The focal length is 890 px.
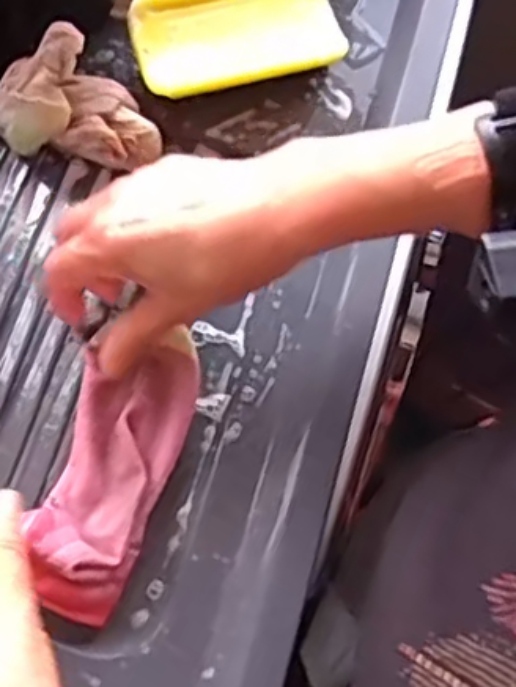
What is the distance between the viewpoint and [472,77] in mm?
1379

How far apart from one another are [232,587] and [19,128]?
0.865 feet

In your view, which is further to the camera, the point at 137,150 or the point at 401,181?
the point at 137,150

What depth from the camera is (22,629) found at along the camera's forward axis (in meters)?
0.35

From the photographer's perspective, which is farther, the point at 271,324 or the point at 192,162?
the point at 271,324

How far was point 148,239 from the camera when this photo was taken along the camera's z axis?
0.39 m

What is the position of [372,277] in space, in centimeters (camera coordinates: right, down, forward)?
(5.9, -3.5, 47.1)

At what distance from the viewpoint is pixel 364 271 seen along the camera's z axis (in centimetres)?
47.1

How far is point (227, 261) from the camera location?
1.295 feet

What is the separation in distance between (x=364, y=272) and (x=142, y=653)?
216mm

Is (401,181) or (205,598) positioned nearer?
(401,181)

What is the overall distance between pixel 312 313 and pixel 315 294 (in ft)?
0.03

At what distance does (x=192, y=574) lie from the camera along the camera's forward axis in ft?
1.45

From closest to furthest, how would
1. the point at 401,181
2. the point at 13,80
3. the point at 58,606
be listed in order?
the point at 401,181
the point at 58,606
the point at 13,80

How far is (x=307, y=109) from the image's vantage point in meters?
0.53

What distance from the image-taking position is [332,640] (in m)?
0.39

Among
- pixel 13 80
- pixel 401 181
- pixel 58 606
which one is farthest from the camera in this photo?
pixel 13 80

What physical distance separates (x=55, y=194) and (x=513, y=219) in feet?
0.82

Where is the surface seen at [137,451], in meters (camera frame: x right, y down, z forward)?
(-0.061, 0.054, 0.448)

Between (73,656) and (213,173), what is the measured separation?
237 mm

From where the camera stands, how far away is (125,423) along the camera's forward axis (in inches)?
17.72

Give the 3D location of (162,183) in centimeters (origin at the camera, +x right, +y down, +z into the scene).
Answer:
(-4.6, -7.7, 41.9)

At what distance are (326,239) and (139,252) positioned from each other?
3.30 inches
